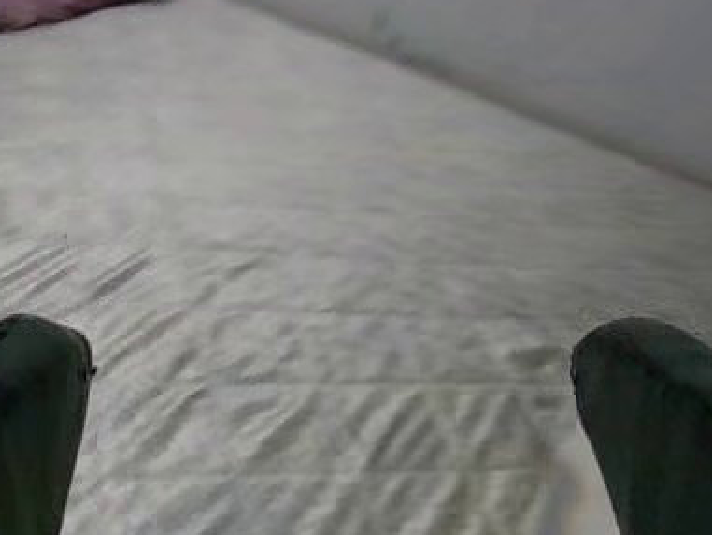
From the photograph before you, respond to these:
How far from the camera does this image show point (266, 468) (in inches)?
21.46

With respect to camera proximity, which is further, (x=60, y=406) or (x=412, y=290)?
(x=412, y=290)

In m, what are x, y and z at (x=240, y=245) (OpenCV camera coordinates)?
(-0.118, -0.021, 0.767)

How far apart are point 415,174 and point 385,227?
5.79 inches

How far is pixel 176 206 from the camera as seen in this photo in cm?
79.9

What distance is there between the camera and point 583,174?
43.44 inches

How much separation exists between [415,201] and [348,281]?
0.208 m

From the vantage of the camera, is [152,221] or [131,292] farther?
[152,221]

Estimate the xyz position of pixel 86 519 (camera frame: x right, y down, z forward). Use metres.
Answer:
(-0.174, 0.163, 0.473)

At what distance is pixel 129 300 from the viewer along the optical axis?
658mm

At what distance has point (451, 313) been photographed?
2.495ft

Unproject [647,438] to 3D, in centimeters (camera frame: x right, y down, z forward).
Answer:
(3.2, 1.9, 8.8)

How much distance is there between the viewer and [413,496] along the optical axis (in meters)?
0.561

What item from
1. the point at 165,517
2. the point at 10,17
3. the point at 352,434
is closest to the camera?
the point at 165,517

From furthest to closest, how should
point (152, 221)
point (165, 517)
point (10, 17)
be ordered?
point (10, 17), point (152, 221), point (165, 517)

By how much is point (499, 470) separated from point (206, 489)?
232 mm

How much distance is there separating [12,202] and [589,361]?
2.421ft

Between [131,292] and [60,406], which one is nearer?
[60,406]

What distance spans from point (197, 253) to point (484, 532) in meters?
0.372

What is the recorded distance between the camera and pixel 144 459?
1.713ft

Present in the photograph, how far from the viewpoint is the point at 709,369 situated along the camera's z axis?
0.273 feet

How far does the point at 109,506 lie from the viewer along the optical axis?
1.590 ft

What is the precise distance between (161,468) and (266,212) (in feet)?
1.226
